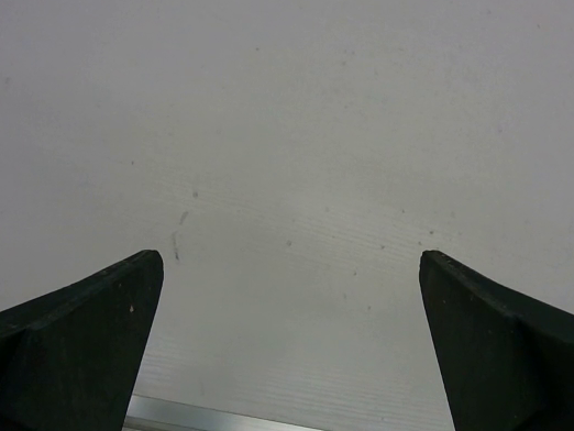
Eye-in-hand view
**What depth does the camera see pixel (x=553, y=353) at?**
6.8 centimetres

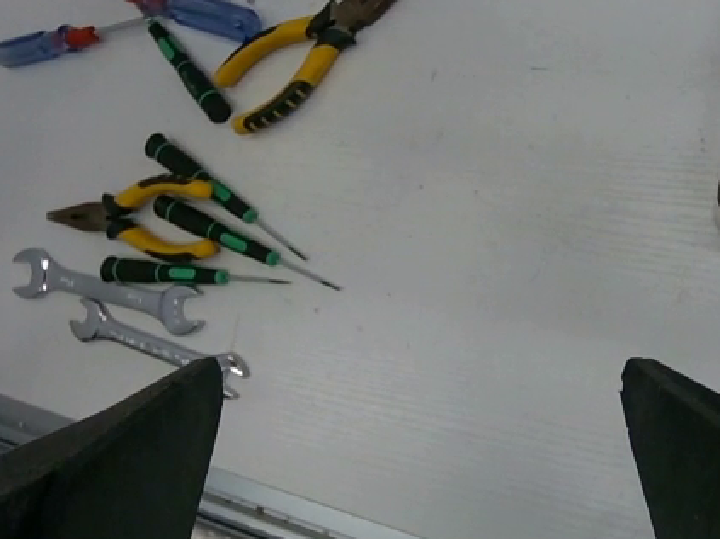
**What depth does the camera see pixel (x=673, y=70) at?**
32.8 centimetres

